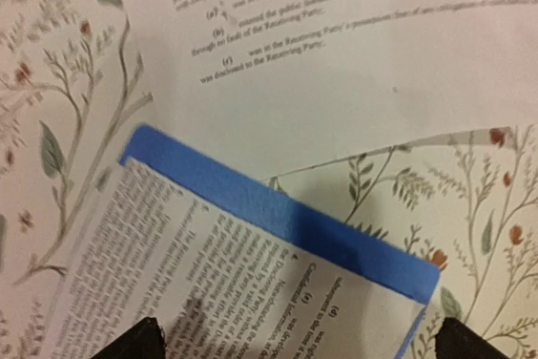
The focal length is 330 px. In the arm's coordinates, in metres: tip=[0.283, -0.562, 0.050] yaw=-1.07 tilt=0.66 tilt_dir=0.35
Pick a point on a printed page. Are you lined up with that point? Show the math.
Printed page: pixel (234, 302)
Going straight down, the gripper lands at: (288, 315)
Offset right in the image ≈ -0.023 m
Offset up in the image ≈ 0.006 m
Image right, in the arm's axes = (cos(yaw), sin(yaw)) = (cos(-1.07), sin(-1.07)) = (0.480, -0.877)
Image up, in the arm's axes = (-sin(yaw), cos(yaw)) = (0.877, 0.480)
Move = offset right × image right + offset up × image up = -0.023 × (0.480, -0.877) + 0.006 × (0.877, 0.480) = (-0.006, 0.023) m
New position = tip + move = (0.283, -0.562) + (-0.006, 0.023) = (0.277, -0.539) m
Length of the move = √((-0.006)² + 0.023²) = 0.024 m
Lined up (within 0.02 m)? 0.024 ≥ 0.02, so no
